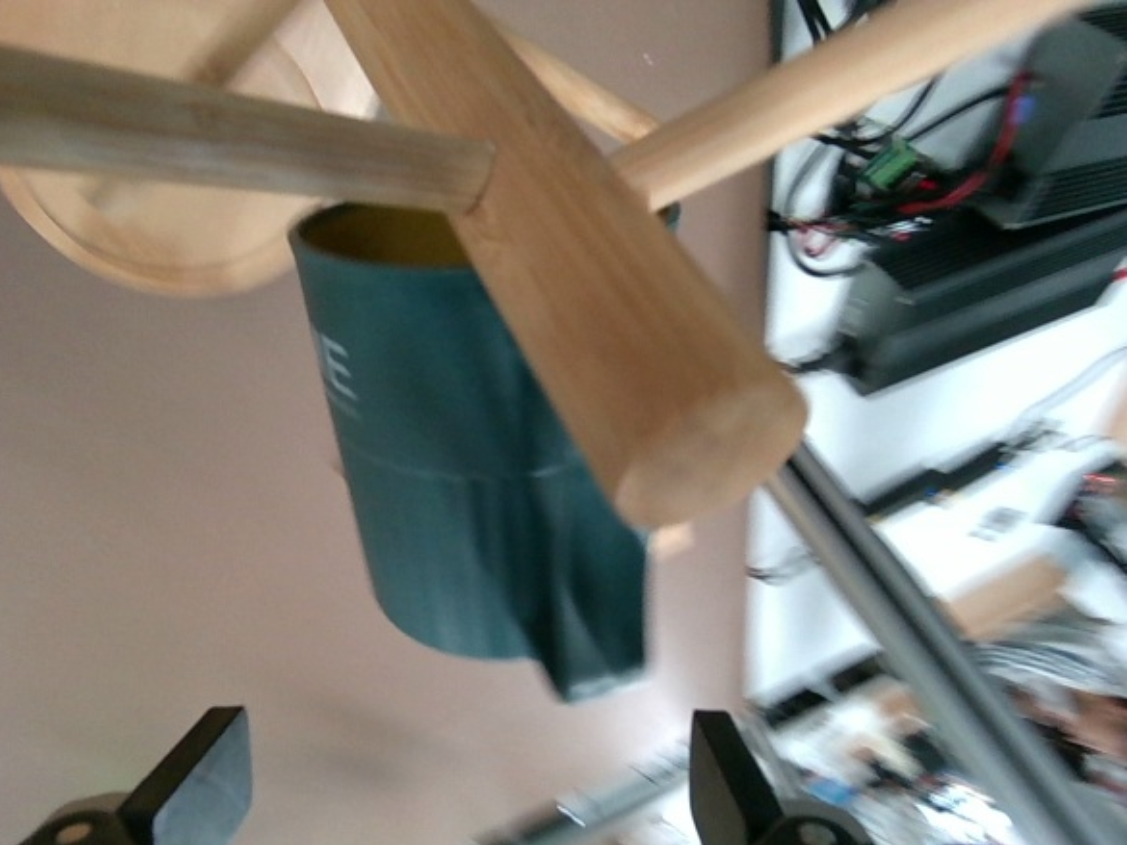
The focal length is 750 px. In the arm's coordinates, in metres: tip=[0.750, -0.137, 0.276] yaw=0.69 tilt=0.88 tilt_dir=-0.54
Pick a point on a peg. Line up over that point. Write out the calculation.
Peg: pixel (183, 137)
Going straight down, the gripper lands at: (244, 151)
Offset right in the image ≈ -0.012 m
Offset up in the image ≈ 0.130 m
Image right, in the arm's axes = (cos(yaw), sin(yaw)) = (cos(0.69), sin(0.69)) = (0.771, 0.637)
Image up, in the arm's axes = (-sin(yaw), cos(yaw)) = (-0.637, 0.771)
Move = offset right × image right + offset up × image up = -0.012 × (0.771, 0.637) + 0.130 × (-0.637, 0.771) = (-0.092, 0.093) m
New position = tip + move = (0.750, -0.137) + (-0.092, 0.093) = (0.658, -0.044) m
Distance to move = √((-0.092)² + 0.093²) = 0.131 m
Lined up before the move (within 0.02 m)? 0.131 ≥ 0.02, so no
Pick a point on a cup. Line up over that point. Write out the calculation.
Cup: pixel (472, 484)
Going straight down, the gripper lands at: (244, 151)
Offset right in the image ≈ 0.013 m
Offset up in the image ≈ 0.062 m, ignoring height (the point only appears below the landing spot because of the viewpoint)
Image right, in the arm's axes = (cos(yaw), sin(yaw)) = (cos(0.69), sin(0.69)) = (0.771, 0.637)
Image up, in the arm's axes = (-sin(yaw), cos(yaw)) = (-0.637, 0.771)
Move = offset right × image right + offset up × image up = 0.013 × (0.771, 0.637) + 0.062 × (-0.637, 0.771) = (-0.029, 0.056) m
New position = tip + move = (0.750, -0.137) + (-0.029, 0.056) = (0.721, -0.081) m
Distance to move = √((-0.029)² + 0.056²) = 0.063 m
Lined up before the move (within 0.02 m)? 0.063 ≥ 0.02, so no
